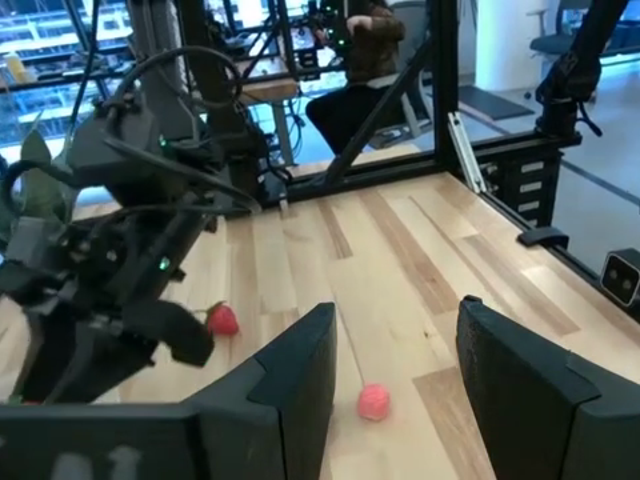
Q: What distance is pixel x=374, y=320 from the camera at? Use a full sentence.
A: Looking through the camera, pixel x=374, y=320 is about 47 cm away.
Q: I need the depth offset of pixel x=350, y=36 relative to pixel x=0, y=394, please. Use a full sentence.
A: The extra depth of pixel x=350, y=36 over pixel x=0, y=394 is 159 cm.
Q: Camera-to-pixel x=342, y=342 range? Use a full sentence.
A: Pixel x=342, y=342 sits 45 cm from the camera.
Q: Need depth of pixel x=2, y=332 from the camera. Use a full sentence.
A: Relative to the camera, pixel x=2, y=332 sits at a depth of 55 cm.
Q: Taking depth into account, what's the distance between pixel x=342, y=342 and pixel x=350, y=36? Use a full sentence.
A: A string stretched from pixel x=342, y=342 to pixel x=350, y=36 would measure 193 cm.
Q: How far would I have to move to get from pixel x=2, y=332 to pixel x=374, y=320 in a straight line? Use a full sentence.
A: The straight-line distance between pixel x=2, y=332 and pixel x=374, y=320 is 46 cm.
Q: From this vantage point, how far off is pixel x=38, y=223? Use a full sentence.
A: Relative to the camera, pixel x=38, y=223 sits at a depth of 31 cm.
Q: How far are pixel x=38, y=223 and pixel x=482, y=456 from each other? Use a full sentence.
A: Pixel x=482, y=456 lies at a distance from pixel x=38, y=223 of about 36 cm.
